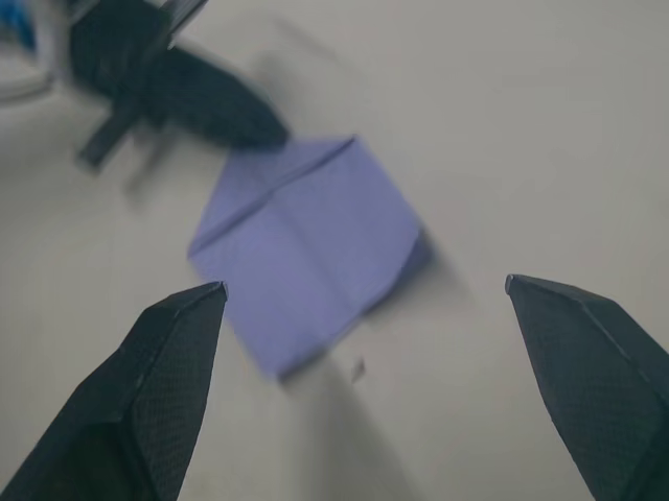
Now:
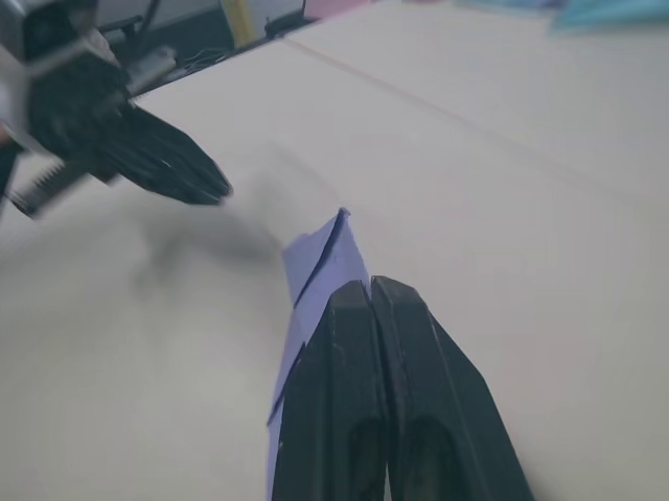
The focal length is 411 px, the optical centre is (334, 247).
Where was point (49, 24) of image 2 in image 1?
out of view
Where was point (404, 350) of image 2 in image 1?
on the gripper
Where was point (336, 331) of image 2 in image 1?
on the gripper
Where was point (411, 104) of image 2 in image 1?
out of view
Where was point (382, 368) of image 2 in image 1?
on the gripper
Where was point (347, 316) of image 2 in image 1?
on the gripper
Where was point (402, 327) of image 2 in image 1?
on the gripper
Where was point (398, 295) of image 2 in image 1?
on the gripper
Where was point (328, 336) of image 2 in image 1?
on the gripper
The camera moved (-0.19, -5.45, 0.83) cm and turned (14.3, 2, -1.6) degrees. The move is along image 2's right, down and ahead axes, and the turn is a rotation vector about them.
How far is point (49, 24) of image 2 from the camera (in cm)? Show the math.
Same point in image 1: out of view, so can't triangulate
Depth by eye ≈ 17.9 cm
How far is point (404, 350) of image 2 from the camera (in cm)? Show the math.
Same point in image 1: it moves with the camera, so can't triangulate
Depth by eye ≈ 6.7 cm
